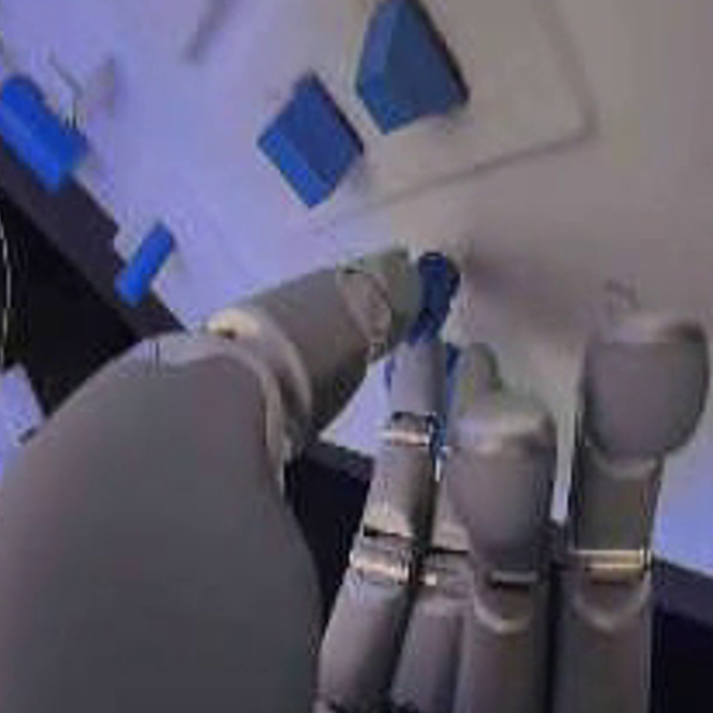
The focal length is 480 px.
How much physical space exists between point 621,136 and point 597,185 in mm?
12

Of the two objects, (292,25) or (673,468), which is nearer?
(292,25)

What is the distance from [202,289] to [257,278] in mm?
72

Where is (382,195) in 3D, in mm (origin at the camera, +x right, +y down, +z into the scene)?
(8, -37, 133)

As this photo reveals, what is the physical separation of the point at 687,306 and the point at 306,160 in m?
0.10

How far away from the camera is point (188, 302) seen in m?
0.32

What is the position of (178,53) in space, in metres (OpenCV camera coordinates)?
(-0.055, -0.082, 0.137)

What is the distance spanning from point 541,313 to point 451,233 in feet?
0.11

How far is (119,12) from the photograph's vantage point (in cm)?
14.2

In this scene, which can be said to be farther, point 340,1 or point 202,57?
point 202,57

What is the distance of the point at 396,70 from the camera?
3.35 inches

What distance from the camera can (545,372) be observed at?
0.15 meters

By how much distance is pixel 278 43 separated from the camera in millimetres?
116

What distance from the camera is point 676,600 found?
0.688 ft

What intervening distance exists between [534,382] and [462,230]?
0.178 ft

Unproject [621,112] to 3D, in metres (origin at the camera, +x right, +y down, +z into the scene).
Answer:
(0.054, -0.041, 0.085)

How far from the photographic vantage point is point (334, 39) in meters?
0.10

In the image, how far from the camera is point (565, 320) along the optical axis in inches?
5.27

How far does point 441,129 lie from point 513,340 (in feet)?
0.23

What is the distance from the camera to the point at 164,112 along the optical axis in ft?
0.58
